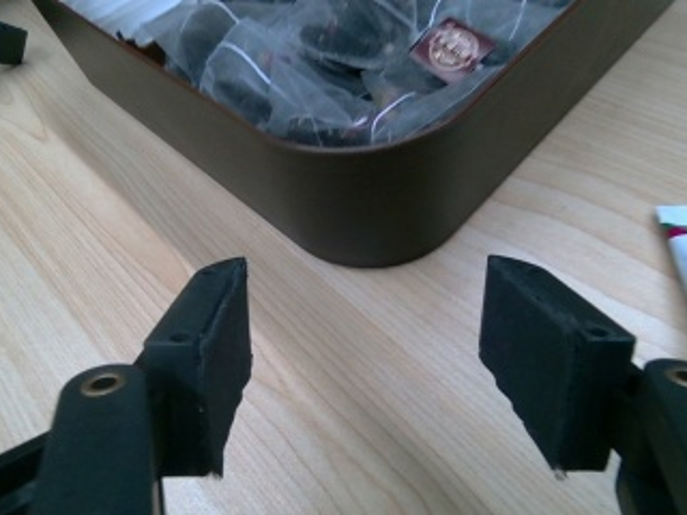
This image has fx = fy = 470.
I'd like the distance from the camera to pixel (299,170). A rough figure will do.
0.13 m
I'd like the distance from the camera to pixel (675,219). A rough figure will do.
0.17 m
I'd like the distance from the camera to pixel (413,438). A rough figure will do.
0.14 m
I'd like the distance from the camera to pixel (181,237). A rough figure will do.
0.20 m
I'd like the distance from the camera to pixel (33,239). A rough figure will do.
0.21 m
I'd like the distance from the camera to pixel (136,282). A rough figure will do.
0.19 m
